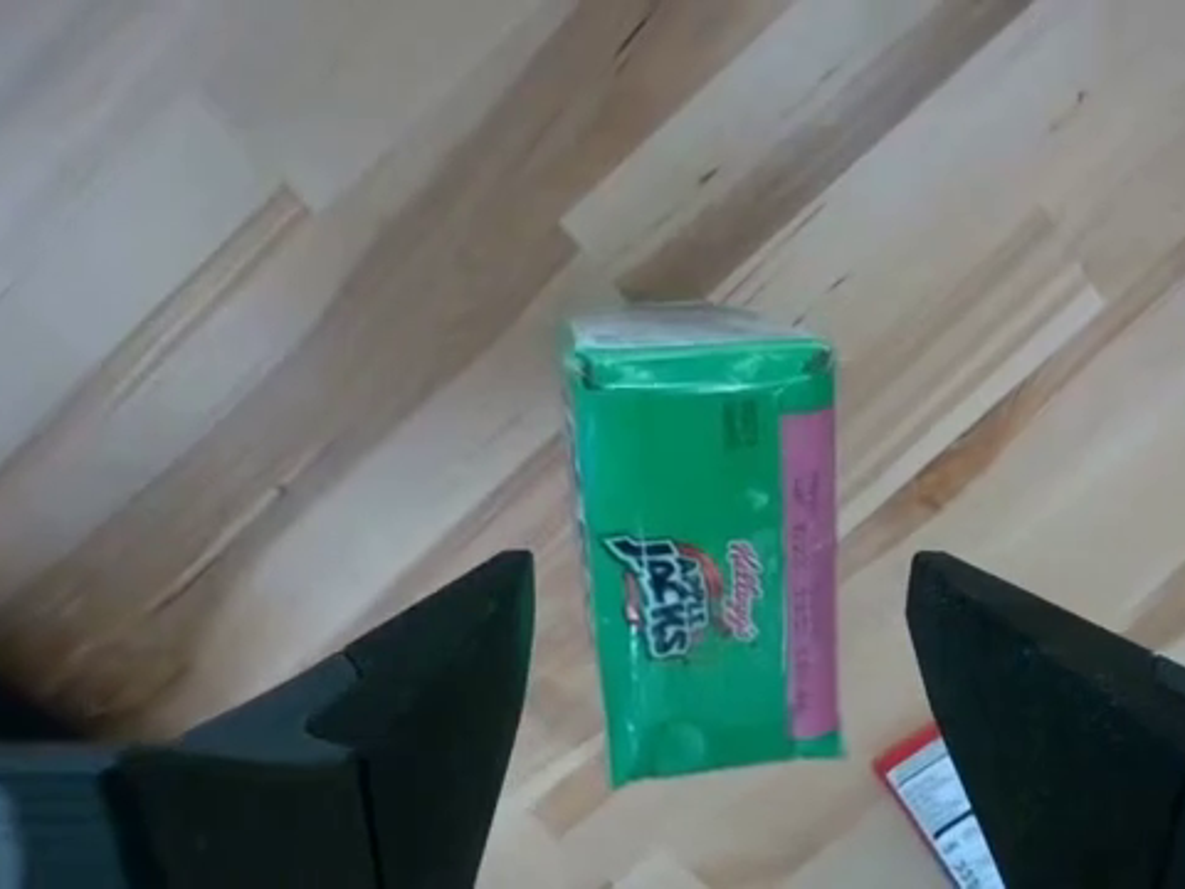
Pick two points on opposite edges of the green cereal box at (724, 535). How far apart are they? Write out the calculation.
Real span ≈ 3.8 cm
Opposite edges: (585, 550), (833, 525)
Span in the image = sqrt((833 - 585)^2 + (550 - 525)^2) = 249 px
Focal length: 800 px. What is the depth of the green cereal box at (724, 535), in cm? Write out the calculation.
Distance = focal length * real span / span in the image = 800 * 3.8 / 249 = 12.2 cm
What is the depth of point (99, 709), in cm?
24.1
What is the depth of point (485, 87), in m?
0.21
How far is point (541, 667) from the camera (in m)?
0.26
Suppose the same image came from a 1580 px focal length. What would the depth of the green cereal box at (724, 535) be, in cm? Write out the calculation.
Distance = focal length * real span / span in the image = 1580 * 3.8 / 249 = 24.1 cm
